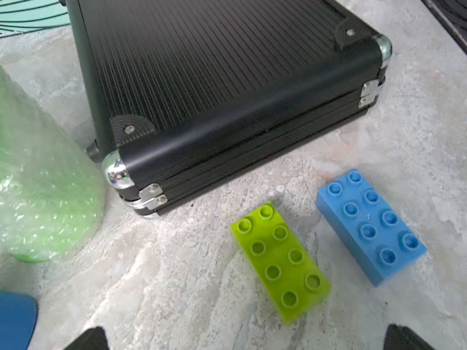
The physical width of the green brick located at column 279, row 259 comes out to 3 cm.
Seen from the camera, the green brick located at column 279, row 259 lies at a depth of 18 cm.
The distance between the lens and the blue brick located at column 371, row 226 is 18 cm.
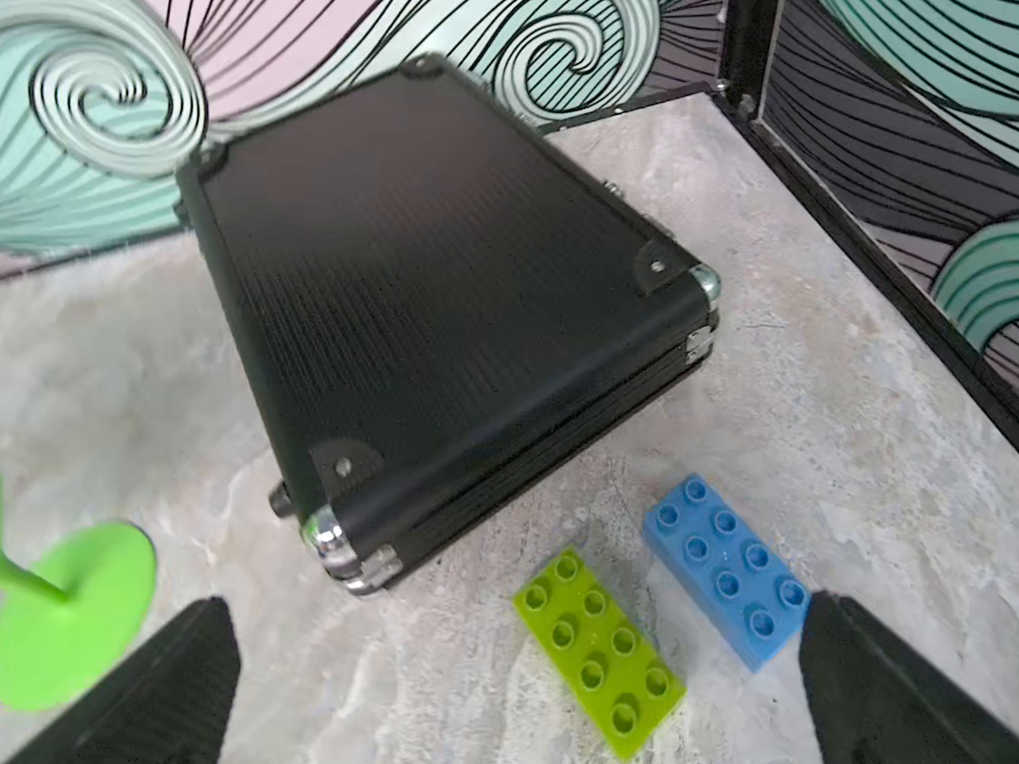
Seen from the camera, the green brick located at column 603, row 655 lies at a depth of 22 cm.
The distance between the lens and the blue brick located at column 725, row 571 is 24 cm.
